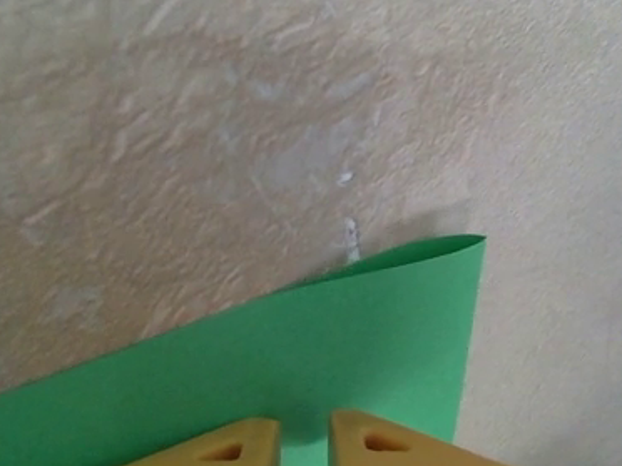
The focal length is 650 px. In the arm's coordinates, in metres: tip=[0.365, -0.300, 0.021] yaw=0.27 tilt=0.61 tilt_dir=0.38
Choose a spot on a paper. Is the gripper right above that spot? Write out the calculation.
Paper: pixel (266, 358)
Going straight down, the gripper lands at: (296, 439)
Error right in the picture ≈ -0.006 m
Error up in the picture ≈ 0.016 m
Picture right, in the arm's axes = (cos(yaw), sin(yaw)) = (cos(0.27), sin(0.27)) = (0.964, 0.267)
Picture up, in the arm's axes = (-sin(yaw), cos(yaw)) = (-0.267, 0.964)
Move = error right * picture right + error up * picture up = -0.006 * (0.964, 0.267) + 0.016 * (-0.267, 0.964) = (-0.010, 0.014) m
Goal = tip + move = (0.365, -0.300) + (-0.010, 0.014) = (0.355, -0.286) m
Length of the move = sqrt((-0.010)^2 + 0.014^2) = 0.017 m
Lined up (within 0.02 m)? 0.017 < 0.02, so yes
